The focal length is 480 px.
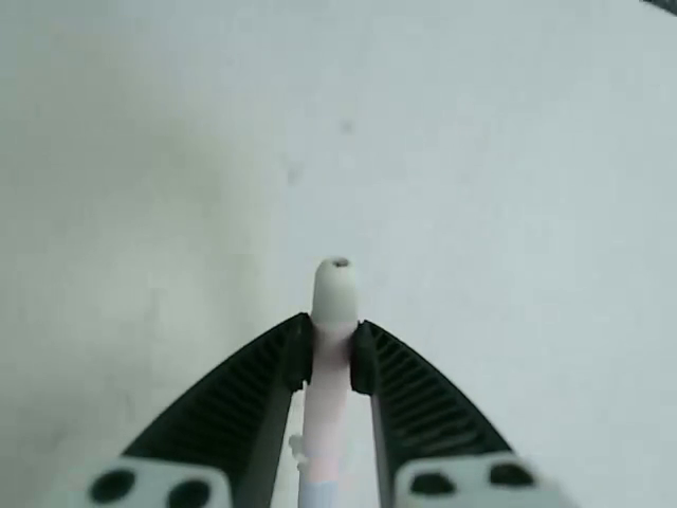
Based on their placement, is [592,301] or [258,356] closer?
[258,356]

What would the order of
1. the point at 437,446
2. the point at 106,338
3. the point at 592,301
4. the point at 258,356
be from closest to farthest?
the point at 437,446, the point at 258,356, the point at 106,338, the point at 592,301

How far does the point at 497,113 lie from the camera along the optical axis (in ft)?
0.79

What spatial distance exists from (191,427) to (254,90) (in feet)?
0.54

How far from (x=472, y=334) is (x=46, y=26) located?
0.24 meters

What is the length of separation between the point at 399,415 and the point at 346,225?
0.14 m

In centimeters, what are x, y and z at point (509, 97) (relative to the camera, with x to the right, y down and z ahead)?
(8.1, -7.9, 24.1)

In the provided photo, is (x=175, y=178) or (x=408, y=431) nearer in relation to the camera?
(x=408, y=431)

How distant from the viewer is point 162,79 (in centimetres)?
20.7

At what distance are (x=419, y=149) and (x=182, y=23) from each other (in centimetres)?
12.0

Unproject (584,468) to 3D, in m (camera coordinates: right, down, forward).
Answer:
(0.128, 0.115, 0.258)

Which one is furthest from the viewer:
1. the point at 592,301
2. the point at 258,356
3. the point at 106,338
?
the point at 592,301

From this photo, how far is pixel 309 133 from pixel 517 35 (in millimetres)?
119

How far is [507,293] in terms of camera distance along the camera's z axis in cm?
24.4

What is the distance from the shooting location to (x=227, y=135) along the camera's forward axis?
0.21 meters

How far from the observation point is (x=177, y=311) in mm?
210

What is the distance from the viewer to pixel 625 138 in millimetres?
259

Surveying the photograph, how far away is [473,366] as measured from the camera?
0.794 feet

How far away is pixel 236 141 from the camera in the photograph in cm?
21.4

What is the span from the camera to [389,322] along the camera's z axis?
230 millimetres

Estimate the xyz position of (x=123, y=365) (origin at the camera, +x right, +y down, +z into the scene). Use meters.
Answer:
(-0.096, 0.048, 0.206)

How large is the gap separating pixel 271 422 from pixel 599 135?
23.7 centimetres
